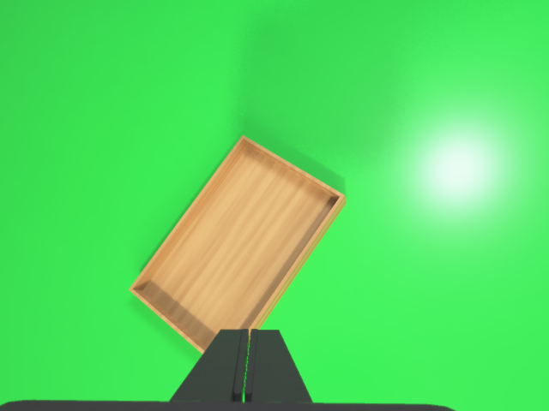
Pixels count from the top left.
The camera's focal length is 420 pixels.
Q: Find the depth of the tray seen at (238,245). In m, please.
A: ~0.281 m
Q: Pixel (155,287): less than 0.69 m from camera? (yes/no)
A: Yes
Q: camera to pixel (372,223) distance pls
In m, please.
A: ~0.267 m
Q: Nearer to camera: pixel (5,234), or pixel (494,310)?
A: Pixel (494,310)
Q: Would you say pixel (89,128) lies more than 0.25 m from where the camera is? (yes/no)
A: Yes
